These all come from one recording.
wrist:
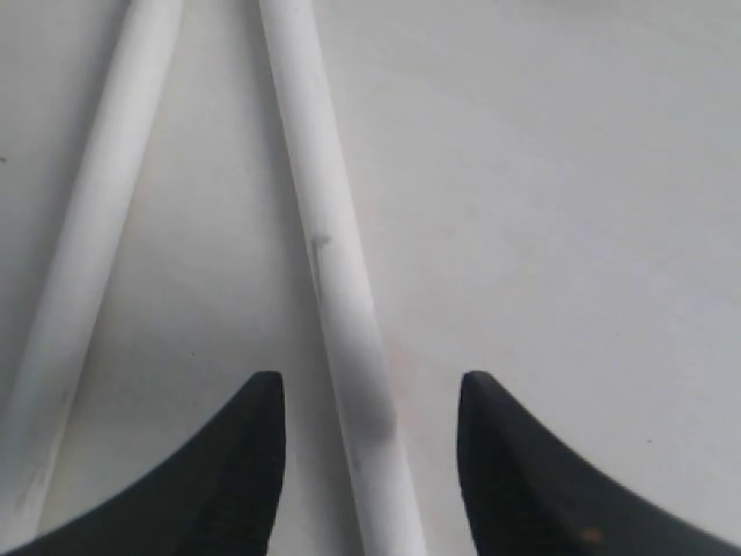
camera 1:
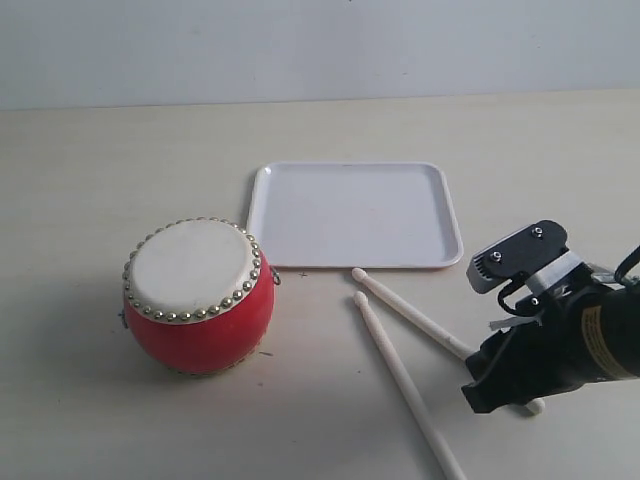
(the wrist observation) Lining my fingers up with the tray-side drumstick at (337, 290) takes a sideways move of 1 cm to the left.
